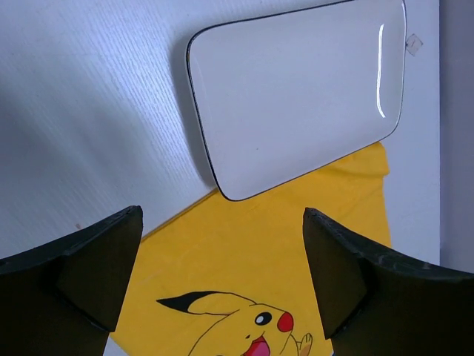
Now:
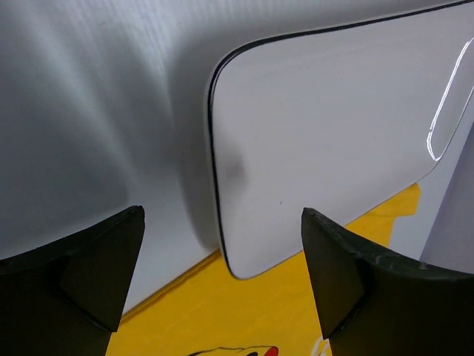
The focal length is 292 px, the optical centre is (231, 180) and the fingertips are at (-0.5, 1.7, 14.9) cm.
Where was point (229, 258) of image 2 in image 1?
[223, 191]
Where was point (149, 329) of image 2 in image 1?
[168, 250]
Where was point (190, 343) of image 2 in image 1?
[203, 277]
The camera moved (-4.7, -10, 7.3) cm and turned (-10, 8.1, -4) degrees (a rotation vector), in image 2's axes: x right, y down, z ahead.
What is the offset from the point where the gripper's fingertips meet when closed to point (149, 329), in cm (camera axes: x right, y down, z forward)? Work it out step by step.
In image 1: (168, 250)
Lens distortion: small
With the camera's turn undone = (168, 250) rotated by (10, -8.1, 4) degrees = (122, 193)
Disparity in y = 193 − 329 = -136 px
Pixels from centre = 193 − 180 = 13 px
Depth = (focal length × move down − pixels from centre × move ahead) ÷ disparity = (292 × (-10) − 13 × 7.3) ÷ (-136) = (-2920 − 94.9) ÷ (-136) = -3014.9 ÷ (-136) = 22.2 cm
Right of the camera ≈ -6.3 cm
Down from the camera ≈ 11.5 cm
From the fingertips = (right, down, depth) − fingertips = (-6.3, 11.5, 22.2) − (-0.5, 1.7, 14.9) = (-5.8, 9.8, 7.3) cm
Between the fingers? no
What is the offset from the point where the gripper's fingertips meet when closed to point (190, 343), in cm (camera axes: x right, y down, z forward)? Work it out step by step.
In image 1: (203, 277)
Lens distortion: small
With the camera's turn undone = (203, 277) rotated by (10, -8.1, 4) degrees = (158, 221)
Disparity in y = 221 − 343 = -122 px
Pixels from centre = 221 − 180 = 41 px
Depth = (focal length × move down − pixels from centre × move ahead) ÷ disparity = (292 × (-10) − 41 × 7.3) ÷ (-122) = (-2920 − 299.3) ÷ (-122) = -3219.3 ÷ (-122) = 26.4 cm
Right of the camera = (x − centre x) × depth ÷ focal length = (190 − 231) × 26.4 ÷ 292 = -3.7 cm
Down from the camera = (y − centre y) × depth ÷ focal length = (343 − 180) × 26.4 ÷ 292 = 14.7 cm
From the fingertips = (right, down, depth) − fingertips = (-3.7, 14.7, 26.4) − (-0.5, 1.7, 14.9) = (-3.2, 13.0, 11.5) cm
Between the fingers? no
